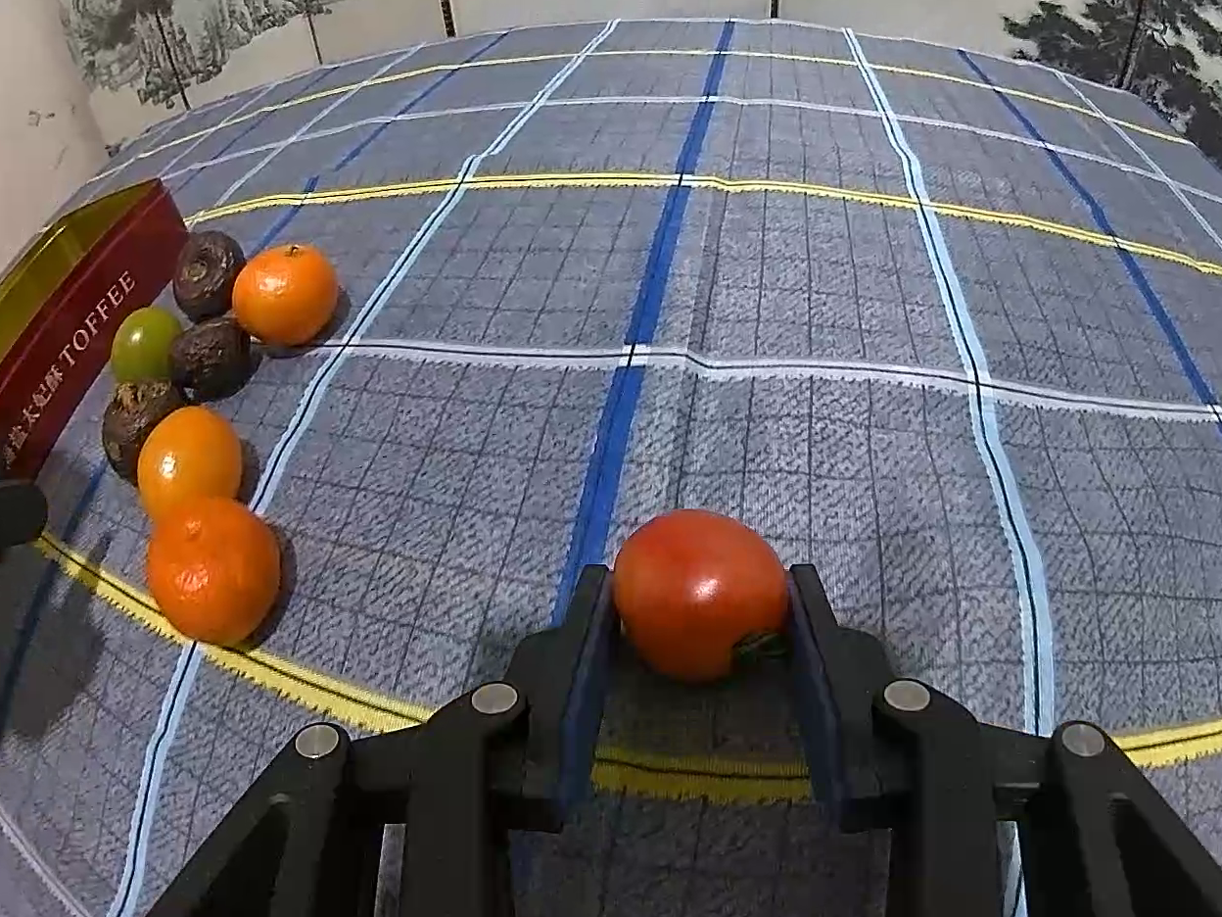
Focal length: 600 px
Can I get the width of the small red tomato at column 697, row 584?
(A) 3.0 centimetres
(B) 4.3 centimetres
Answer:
A
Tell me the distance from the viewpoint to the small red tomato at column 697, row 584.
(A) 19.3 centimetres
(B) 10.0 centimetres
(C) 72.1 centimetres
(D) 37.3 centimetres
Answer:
B
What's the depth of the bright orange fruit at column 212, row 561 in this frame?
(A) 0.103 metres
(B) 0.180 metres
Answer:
A
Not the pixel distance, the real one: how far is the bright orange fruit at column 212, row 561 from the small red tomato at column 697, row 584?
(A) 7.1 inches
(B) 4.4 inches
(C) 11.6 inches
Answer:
B
